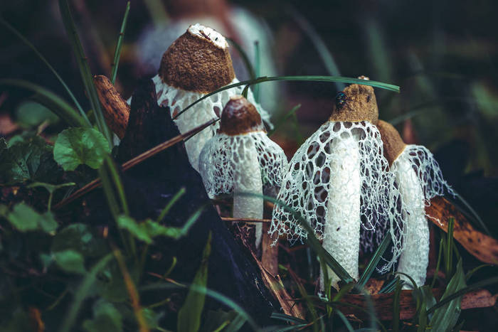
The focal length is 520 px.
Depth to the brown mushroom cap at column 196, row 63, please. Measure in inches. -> 13.6
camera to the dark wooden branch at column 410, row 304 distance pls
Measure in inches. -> 12.6
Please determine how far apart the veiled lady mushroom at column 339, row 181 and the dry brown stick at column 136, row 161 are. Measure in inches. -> 5.1
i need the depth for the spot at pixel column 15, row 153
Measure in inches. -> 12.2
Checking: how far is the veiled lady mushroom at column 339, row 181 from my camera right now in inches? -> 13.1
